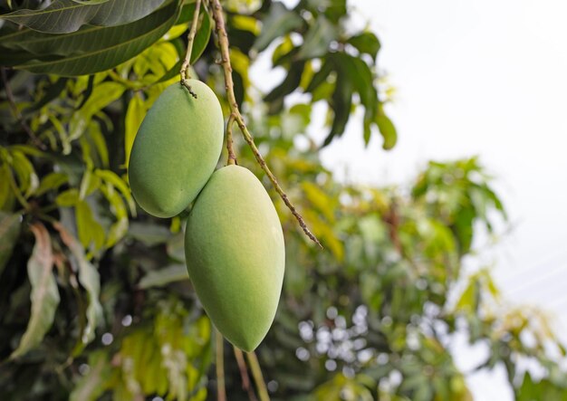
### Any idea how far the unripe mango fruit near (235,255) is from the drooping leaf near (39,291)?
It's about 45.0 centimetres.

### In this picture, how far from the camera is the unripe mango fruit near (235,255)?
65.2 centimetres or so.

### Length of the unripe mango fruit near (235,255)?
Estimated 12.2 centimetres.

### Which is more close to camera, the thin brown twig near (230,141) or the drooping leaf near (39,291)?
The thin brown twig, it seems.

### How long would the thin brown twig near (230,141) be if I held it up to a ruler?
About 3.7 centimetres, I think.

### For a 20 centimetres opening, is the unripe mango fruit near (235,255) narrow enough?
Yes

